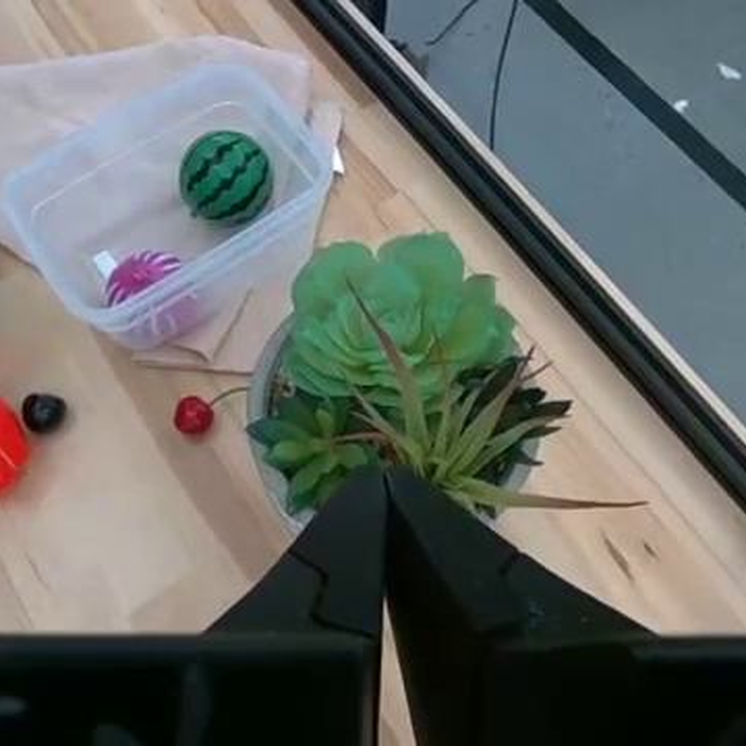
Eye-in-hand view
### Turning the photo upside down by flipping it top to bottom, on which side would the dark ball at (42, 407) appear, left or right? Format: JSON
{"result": "left"}

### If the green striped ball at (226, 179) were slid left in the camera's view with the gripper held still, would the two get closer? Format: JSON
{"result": "no"}

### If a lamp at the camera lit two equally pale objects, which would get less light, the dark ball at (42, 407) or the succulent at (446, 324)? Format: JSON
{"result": "the dark ball"}

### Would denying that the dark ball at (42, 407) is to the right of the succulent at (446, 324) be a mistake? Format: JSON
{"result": "no"}

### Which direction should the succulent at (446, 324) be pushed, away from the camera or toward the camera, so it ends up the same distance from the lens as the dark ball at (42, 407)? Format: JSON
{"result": "away from the camera"}

